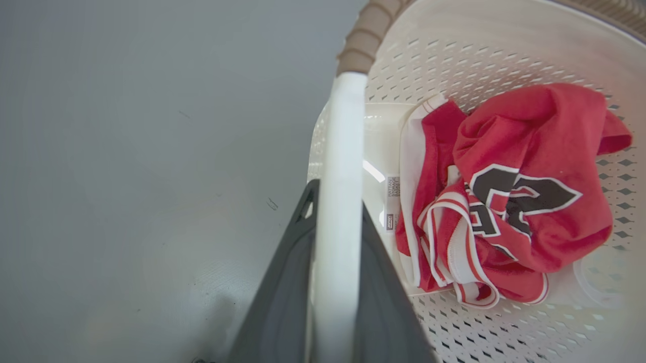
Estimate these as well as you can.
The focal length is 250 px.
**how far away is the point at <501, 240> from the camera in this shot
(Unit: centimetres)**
14.6 centimetres

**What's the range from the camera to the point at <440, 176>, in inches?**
7.1 inches

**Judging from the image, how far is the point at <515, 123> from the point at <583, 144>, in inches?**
1.3 inches

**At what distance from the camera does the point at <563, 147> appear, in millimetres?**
122 millimetres

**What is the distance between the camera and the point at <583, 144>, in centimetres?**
11.8 centimetres

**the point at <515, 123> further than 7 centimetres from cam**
yes

